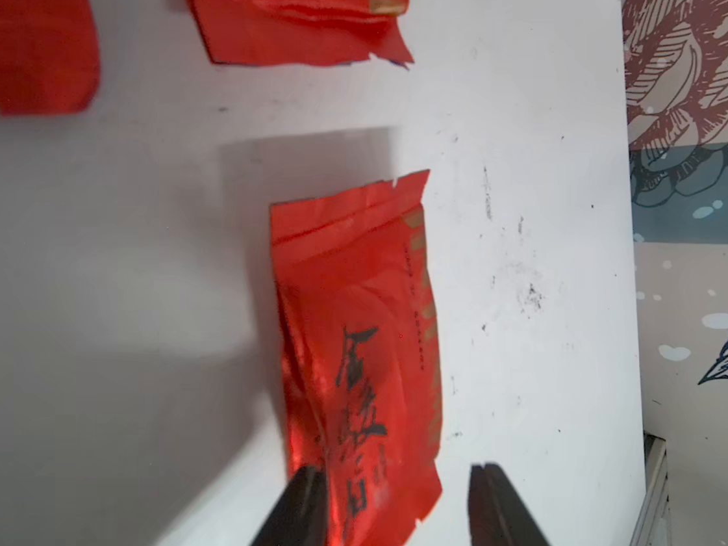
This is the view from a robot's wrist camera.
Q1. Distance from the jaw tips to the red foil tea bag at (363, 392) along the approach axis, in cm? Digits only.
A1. 2.0

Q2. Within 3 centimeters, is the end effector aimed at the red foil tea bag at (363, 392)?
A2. Yes

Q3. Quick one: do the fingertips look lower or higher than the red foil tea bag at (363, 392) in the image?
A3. Lower

